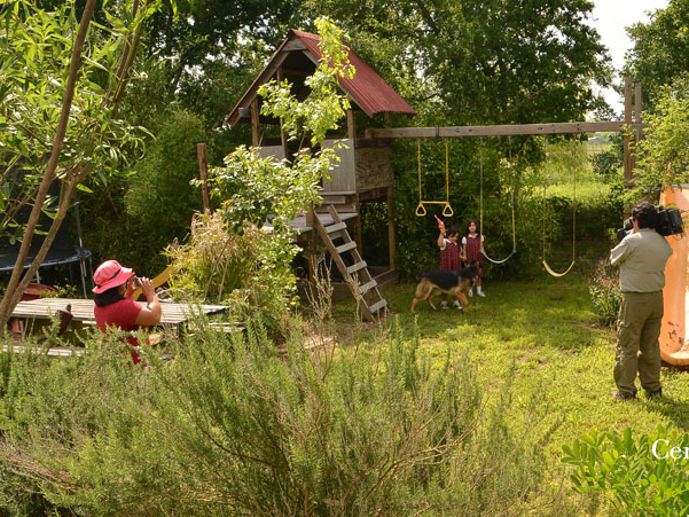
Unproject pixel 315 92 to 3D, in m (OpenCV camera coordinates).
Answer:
(-0.43, -2.53, 10.73)

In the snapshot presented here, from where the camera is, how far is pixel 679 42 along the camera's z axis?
16.9m

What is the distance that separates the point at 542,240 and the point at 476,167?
2.00 meters

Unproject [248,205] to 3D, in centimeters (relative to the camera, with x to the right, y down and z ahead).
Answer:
(-119, -65, 877)

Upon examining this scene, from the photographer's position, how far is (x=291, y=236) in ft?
31.9

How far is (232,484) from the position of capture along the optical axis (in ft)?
8.53

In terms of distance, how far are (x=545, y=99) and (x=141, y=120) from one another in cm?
927

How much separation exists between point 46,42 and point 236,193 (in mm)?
6805

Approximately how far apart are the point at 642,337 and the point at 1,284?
10.9 m

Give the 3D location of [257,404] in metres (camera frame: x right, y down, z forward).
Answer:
(-0.31, 0.53, 2.57)

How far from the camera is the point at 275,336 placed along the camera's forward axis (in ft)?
30.5

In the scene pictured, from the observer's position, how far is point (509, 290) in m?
13.2

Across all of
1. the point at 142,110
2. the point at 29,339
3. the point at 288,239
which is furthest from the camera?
the point at 142,110

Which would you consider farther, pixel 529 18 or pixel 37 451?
pixel 529 18

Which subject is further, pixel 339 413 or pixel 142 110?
pixel 142 110

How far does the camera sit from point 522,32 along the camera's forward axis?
1631 cm

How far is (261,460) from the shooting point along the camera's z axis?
2.55 metres

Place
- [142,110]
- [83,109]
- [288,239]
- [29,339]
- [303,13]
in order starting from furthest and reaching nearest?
[303,13] > [142,110] > [288,239] > [29,339] > [83,109]

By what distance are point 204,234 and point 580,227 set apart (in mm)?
11544

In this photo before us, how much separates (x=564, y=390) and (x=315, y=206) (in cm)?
622

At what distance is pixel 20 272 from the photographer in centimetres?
180

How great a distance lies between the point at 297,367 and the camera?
2.82 metres

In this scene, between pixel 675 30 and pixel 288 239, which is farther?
pixel 675 30
